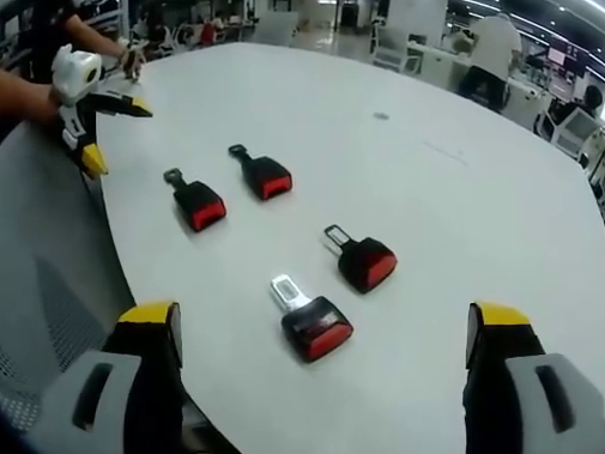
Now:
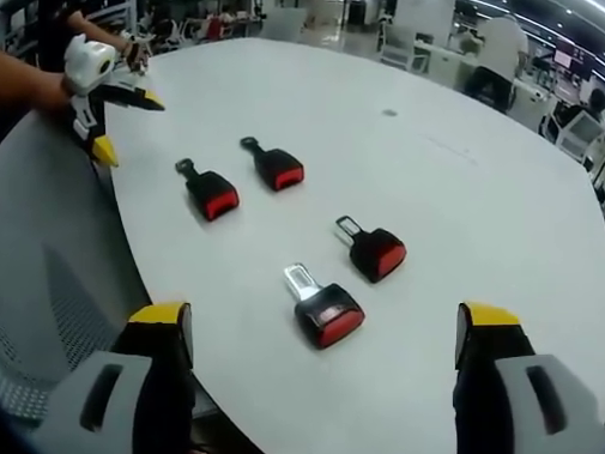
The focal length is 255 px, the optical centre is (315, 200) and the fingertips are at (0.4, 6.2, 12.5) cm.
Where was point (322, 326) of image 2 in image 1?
[309, 339]
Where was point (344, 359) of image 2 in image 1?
[333, 372]
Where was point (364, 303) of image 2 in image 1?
[352, 316]
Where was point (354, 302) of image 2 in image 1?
[341, 315]
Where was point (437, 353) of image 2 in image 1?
[428, 364]
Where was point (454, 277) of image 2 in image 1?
[448, 283]
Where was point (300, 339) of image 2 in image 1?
[287, 352]
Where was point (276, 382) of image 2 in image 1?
[264, 396]
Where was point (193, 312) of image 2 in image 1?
[182, 312]
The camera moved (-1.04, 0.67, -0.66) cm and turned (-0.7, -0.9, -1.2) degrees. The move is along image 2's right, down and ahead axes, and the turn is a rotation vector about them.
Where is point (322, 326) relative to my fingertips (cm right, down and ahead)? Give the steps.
Same point in image 1: (309, 339)
Lens distortion: too large to triangulate
Depth by eye ≈ 20.2 cm
Right of the camera ≈ 0.6 cm
Down from the camera ≈ 10.9 cm
From the fingertips = (right, down, depth) - fingertips = (0.6, 10.9, 20.2) - (0.4, 6.2, 12.5) = (0.2, 4.7, 7.7) cm
Would the fingertips close on that exact spot? no
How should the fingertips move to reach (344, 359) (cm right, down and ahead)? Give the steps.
Same point in image 1: (333, 372)
Lens distortion: too large to triangulate
Depth by eye ≈ 19.6 cm
Right of the camera ≈ 2.6 cm
Down from the camera ≈ 14.4 cm
From the fingertips = (right, down, depth) - fingertips = (2.6, 14.4, 19.6) - (0.4, 6.2, 12.5) = (2.2, 8.2, 7.1) cm
Would the fingertips close on that exact spot? no
